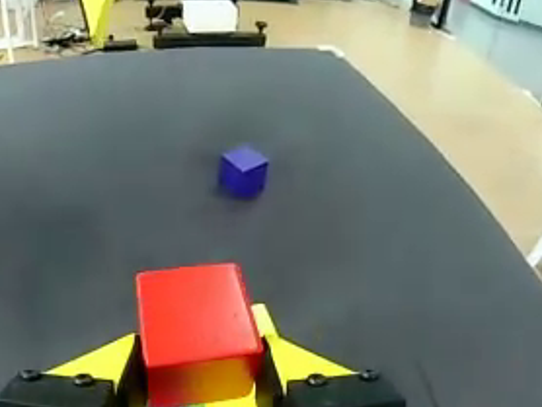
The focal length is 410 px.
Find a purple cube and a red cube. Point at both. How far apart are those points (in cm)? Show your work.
Purple cube: pixel (244, 166), depth: about 34.4 cm
Red cube: pixel (195, 322), depth: about 9.9 cm
Gap across the image: about 6.0 cm
Depth gap = 34.4 - 9.9 = 24.5 cm
Straight-line distance = sqrt(gap across the image^2 + depth gap^2) = sqrt(6.0^2 + 24.5^2) = 25.2 cm
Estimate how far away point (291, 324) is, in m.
0.27
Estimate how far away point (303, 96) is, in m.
0.51
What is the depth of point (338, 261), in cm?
30.9
